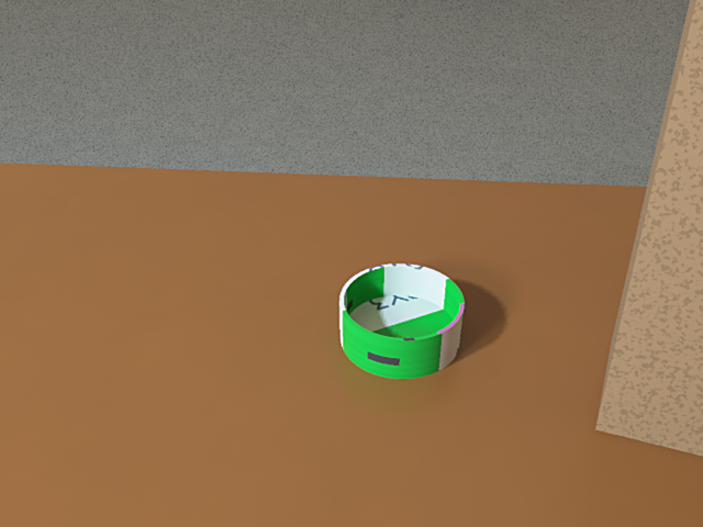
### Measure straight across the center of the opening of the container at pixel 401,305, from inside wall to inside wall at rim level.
2 in.

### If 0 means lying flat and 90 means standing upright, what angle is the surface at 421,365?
89 deg.

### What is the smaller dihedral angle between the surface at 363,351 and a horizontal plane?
89 deg.

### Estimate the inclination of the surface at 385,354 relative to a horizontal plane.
89 deg.

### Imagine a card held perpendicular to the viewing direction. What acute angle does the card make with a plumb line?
36 deg.

